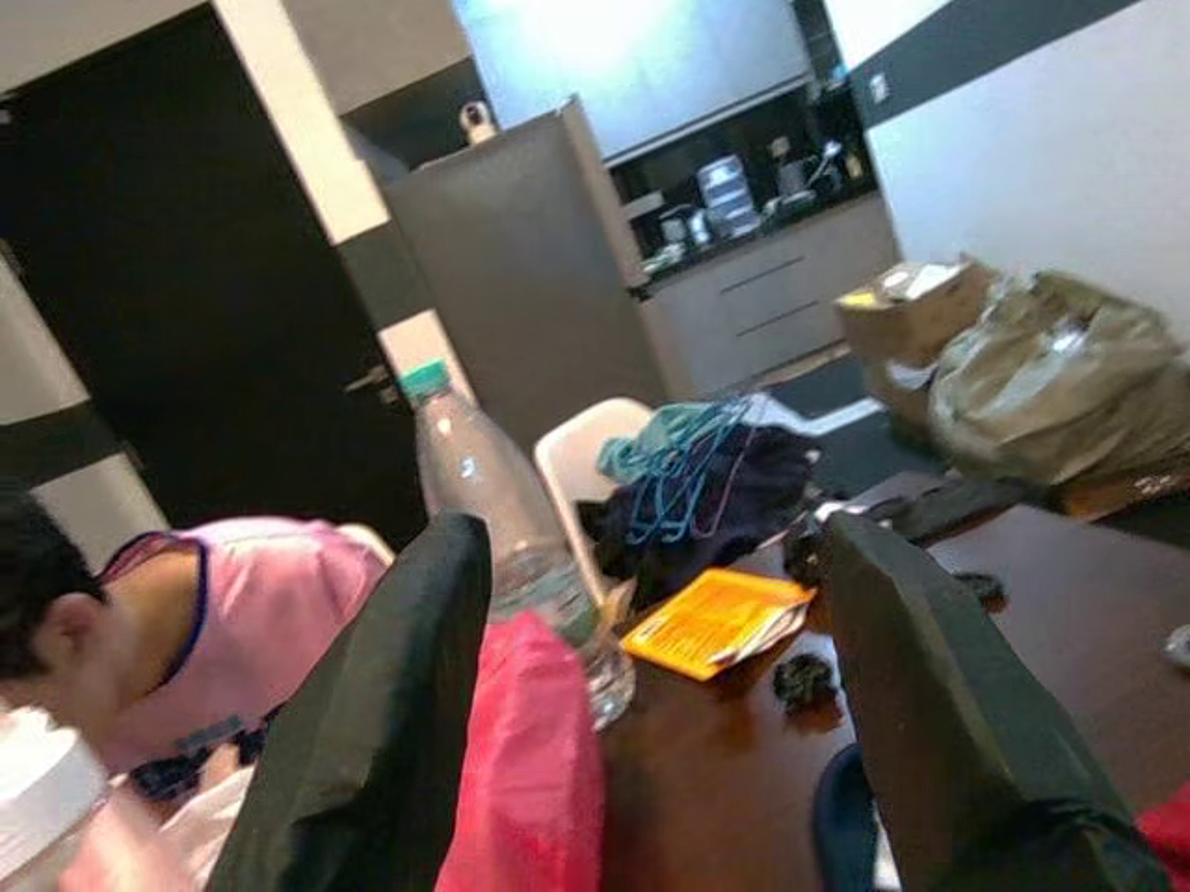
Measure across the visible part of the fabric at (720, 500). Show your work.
True size ≈ 36.6 cm
Opposite edges: (597, 562), (809, 456)
Size in pixels = sqrt((809 - 597)^2 + (562 - 456)^2) = 237 px
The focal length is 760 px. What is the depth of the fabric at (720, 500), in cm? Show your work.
Distance = focal length * true size / size in pixels = 760 * 36.6 / 237 = 117.4 cm
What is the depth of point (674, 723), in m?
0.498
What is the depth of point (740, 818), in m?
0.390
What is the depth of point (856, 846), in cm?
31.2
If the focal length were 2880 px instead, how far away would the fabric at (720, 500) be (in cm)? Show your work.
Distance = focal length * true size / size in pixels = 2880 * 36.6 / 237 = 444.8 cm
